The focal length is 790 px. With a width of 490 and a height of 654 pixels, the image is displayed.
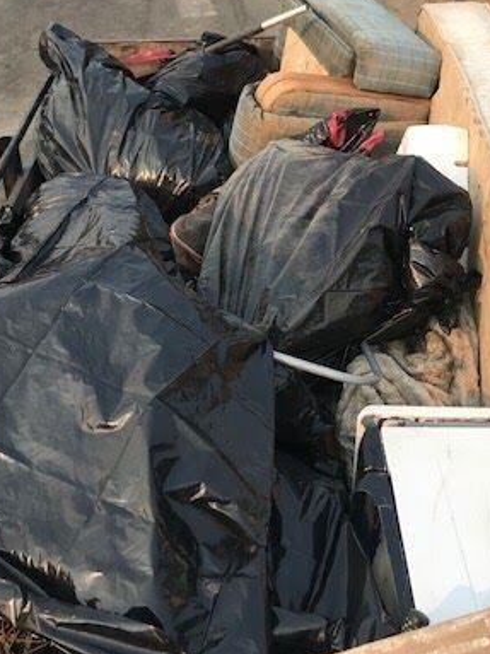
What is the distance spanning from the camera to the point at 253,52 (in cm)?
400

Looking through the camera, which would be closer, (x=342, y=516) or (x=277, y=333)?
(x=342, y=516)

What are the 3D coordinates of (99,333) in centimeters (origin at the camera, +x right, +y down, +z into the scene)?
(-31, 1, 169)

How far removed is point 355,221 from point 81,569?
1238 mm

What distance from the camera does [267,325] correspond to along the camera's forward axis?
2246 millimetres

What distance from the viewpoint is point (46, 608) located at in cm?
141

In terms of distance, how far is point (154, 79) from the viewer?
12.0 ft

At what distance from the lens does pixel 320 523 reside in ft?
5.91

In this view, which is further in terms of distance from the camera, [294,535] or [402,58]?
[402,58]

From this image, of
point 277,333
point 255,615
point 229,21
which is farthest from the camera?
point 229,21

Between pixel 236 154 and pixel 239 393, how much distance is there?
1.71m

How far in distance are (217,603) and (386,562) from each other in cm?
39

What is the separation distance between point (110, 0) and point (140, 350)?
597 cm

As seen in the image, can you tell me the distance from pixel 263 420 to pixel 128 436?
0.33m

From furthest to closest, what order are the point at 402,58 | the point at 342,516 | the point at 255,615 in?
the point at 402,58
the point at 342,516
the point at 255,615

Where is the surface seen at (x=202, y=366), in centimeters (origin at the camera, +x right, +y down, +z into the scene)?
(-9, 8, 170)

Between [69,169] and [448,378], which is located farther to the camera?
[69,169]

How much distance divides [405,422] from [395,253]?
59cm

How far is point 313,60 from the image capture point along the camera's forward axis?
130 inches

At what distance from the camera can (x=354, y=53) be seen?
3.05 meters

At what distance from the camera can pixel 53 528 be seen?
1.51 meters

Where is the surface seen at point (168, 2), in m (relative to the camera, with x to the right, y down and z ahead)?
(-0.68, -2.86, 6.76)

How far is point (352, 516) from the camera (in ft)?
6.07
